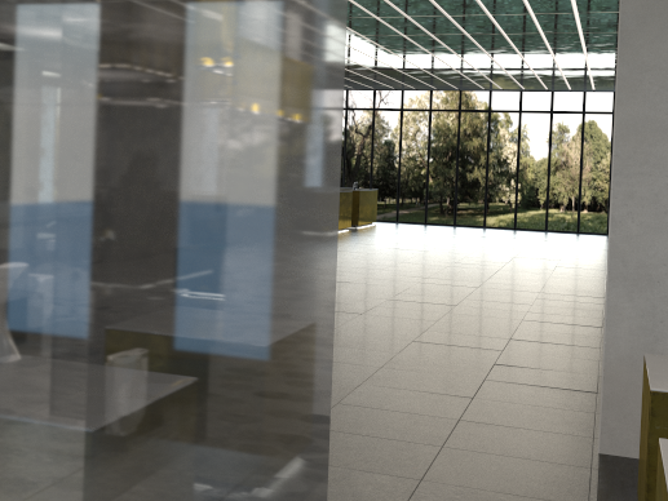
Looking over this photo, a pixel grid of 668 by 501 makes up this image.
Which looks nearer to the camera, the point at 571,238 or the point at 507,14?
the point at 507,14

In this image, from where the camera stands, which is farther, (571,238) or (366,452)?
(571,238)

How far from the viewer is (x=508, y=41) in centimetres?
3083

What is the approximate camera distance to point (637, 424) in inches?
422

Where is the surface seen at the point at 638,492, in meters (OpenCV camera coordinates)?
(2.11, 1.73, 8.86)

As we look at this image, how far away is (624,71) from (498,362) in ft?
18.6

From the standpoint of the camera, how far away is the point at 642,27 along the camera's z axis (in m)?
10.5

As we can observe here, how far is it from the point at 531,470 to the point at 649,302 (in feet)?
6.19

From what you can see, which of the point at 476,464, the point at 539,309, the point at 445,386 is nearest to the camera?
the point at 476,464

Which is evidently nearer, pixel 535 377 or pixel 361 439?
pixel 361 439

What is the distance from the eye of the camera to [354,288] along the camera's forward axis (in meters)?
23.0

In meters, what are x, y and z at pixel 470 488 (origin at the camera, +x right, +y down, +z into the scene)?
(0.99, 1.84, 9.20)

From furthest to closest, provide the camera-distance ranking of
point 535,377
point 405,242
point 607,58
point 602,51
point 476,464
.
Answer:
point 405,242
point 607,58
point 602,51
point 535,377
point 476,464

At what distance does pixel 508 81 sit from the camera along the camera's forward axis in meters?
44.7

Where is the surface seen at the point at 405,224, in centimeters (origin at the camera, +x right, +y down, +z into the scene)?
(292, -121, 5046)

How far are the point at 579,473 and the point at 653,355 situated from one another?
1.49 meters

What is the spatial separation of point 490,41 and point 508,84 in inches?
608

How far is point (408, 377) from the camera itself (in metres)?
13.7

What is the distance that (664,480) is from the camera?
554 centimetres

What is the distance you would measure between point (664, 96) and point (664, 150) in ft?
1.55

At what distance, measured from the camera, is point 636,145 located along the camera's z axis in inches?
415

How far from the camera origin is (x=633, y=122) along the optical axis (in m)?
10.5

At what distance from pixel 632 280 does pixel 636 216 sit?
1.87 ft
